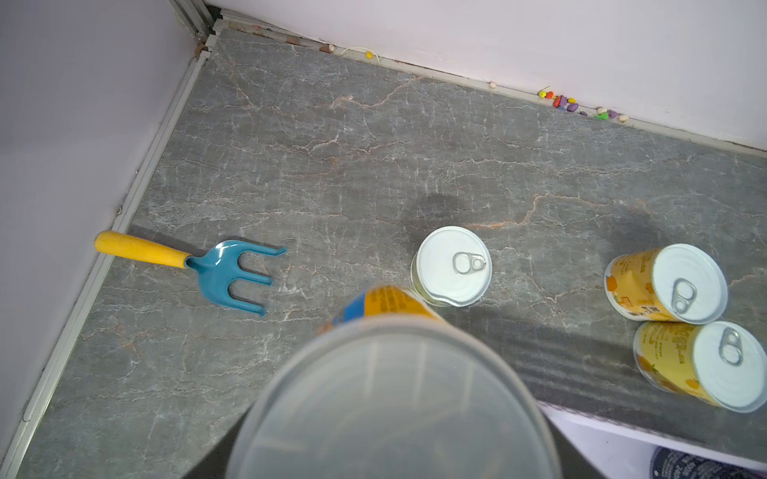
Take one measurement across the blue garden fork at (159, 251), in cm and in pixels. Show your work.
True span ≈ 19.9 cm
Endpoints: (97, 236), (272, 281)
Apparent span = √((272 - 97)² + (281 - 236)²) = 181 px
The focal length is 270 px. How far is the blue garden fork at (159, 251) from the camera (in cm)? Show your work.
Distance = focal length · true span / apparent span = 270 · 19.9 / 181 = 29.7 cm
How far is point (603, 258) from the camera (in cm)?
33.7
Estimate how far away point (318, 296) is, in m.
0.319
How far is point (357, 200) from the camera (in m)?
0.347
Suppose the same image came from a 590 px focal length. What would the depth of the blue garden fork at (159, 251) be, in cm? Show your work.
Distance = focal length · true span / apparent span = 590 · 19.9 / 181 = 64.9 cm
